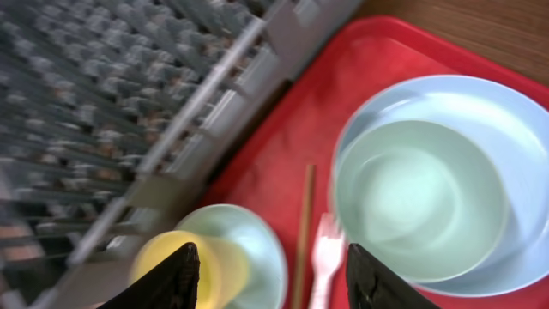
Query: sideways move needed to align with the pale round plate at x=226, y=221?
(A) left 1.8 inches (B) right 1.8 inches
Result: (A) left 1.8 inches
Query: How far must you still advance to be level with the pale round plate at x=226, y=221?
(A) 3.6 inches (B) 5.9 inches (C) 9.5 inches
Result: (B) 5.9 inches
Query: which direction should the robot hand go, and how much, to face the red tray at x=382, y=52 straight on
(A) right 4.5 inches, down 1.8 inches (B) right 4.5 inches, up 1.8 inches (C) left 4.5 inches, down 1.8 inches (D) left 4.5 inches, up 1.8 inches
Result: (B) right 4.5 inches, up 1.8 inches
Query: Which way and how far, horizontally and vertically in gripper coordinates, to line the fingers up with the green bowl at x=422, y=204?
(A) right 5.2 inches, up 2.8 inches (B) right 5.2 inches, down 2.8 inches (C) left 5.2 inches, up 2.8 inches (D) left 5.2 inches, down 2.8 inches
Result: (B) right 5.2 inches, down 2.8 inches
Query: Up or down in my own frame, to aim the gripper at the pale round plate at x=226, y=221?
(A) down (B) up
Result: (A) down
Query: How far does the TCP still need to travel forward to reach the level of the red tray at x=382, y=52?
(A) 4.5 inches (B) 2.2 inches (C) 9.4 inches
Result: (C) 9.4 inches
